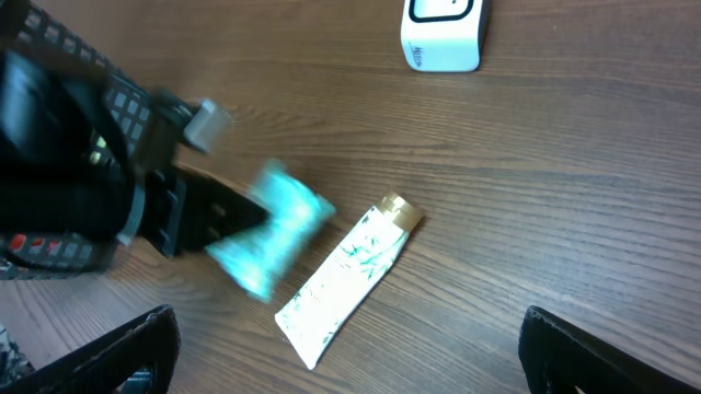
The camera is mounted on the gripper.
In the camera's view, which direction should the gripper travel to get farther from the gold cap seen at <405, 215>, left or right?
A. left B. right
A. left
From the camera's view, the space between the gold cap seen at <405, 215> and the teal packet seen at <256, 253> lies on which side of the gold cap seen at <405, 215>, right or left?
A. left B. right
A. left
